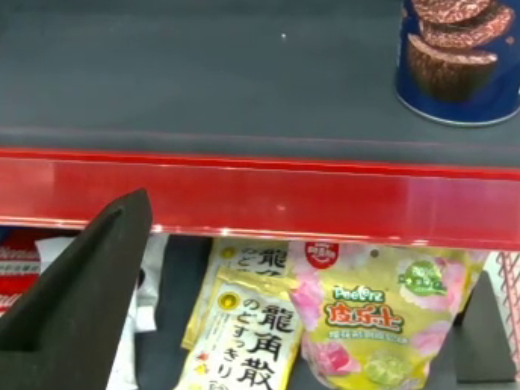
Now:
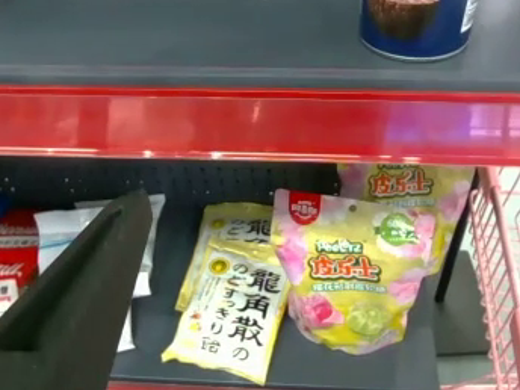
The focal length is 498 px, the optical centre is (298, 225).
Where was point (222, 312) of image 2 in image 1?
[231, 353]
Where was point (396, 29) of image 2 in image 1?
[442, 90]
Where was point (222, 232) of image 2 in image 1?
[233, 262]
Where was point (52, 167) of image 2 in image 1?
hidden
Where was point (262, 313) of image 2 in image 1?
[273, 355]
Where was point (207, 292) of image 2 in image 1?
[216, 330]
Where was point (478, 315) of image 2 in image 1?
[495, 336]
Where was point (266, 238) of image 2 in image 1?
[280, 270]
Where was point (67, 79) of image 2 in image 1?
[53, 141]
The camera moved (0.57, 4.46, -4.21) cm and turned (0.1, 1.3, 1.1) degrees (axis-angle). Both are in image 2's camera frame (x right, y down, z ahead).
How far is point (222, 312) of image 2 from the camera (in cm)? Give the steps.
Match in image 1: (231, 353)
Lens distortion: small
Without the rotation = (231, 353) rotated by (-0.1, -1.3, -1.1) degrees = (222, 356)
Parallax in y = 356 - 312 = 44 px
Pixels from centre = 356 - 225 = 131 px
Depth = (focal length * move down - pixels from centre * move ahead) / parallax = (498 * 4.46 - 131 * (-4.21)) / 44 = (2221.08 - (-551.51)) / 44 = 2772.59 / 44 = 63.0 cm
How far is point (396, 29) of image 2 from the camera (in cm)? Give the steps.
Match in image 1: (442, 90)
Lens distortion: small
Without the rotation = (442, 90) rotated by (-0.1, -1.3, -1.1) degrees = (427, 89)
Parallax in y = 89 - 29 = 60 px
Pixels from centre = 89 - 225 = -136 px
Depth = (focal length * move down - pixels from centre * move ahead) / parallax = (498 * 4.46 - (-136) * (-4.21)) / 60 = (2221.08 - 572.56) / 60 = 1648.52 / 60 = 27.5 cm
